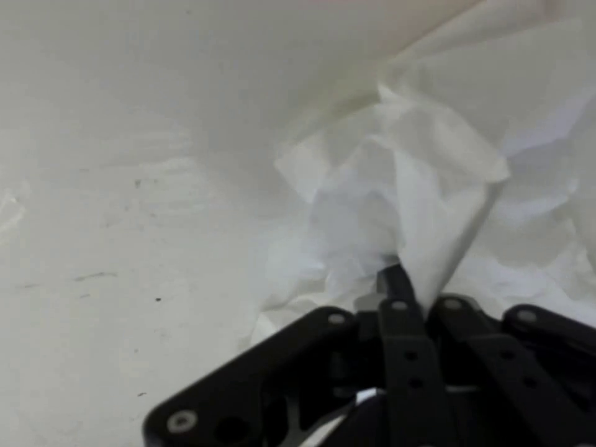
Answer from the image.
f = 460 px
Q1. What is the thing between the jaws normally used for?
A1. It looks like a tissue or paper towel, which is normally used for wiping things clean.

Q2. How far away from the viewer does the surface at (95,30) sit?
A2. 4.6 inches

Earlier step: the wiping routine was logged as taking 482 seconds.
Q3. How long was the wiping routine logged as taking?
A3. 482 seconds.

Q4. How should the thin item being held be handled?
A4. Gently, so it doesn't tear.

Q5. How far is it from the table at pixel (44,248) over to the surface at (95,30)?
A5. 2.9 inches

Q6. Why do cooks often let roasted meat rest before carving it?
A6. Resting helps the meat hold on to its juices when it is cut.

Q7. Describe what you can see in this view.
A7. A black gripper at the bottom of the view is holding a crumpled, thin white sheet that looks like tissue or paper towel. Beneath it is a pale, smooth surface with a few dark specks and scuff marks. The picture is slightly blurry.

